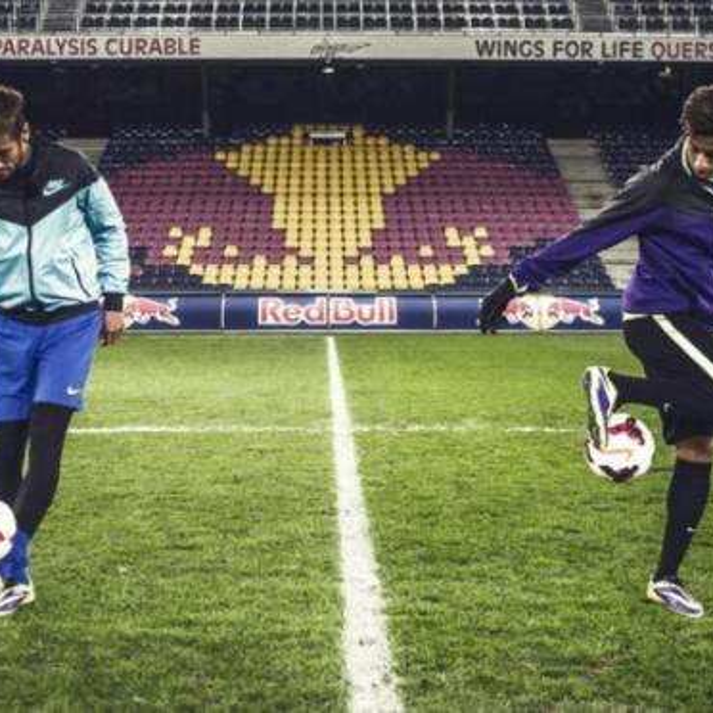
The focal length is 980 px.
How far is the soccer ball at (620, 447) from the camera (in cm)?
401.2
